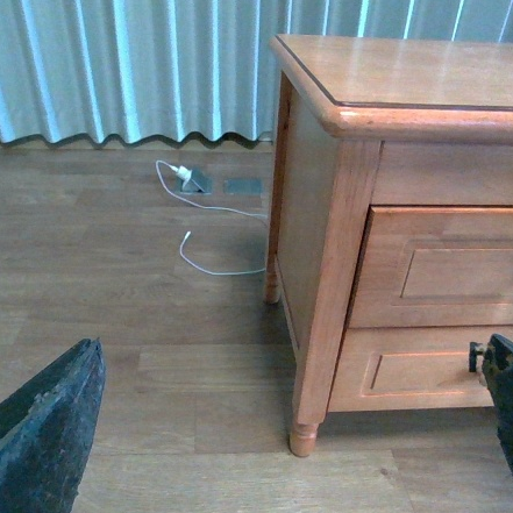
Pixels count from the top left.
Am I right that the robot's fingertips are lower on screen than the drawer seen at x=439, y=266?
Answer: Yes.
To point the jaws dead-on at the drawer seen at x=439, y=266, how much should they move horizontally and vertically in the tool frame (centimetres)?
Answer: 20 centimetres to the right; 17 centimetres down.
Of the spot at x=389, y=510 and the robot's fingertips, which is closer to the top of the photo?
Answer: The robot's fingertips.
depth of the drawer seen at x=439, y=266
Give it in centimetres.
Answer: 47 centimetres.
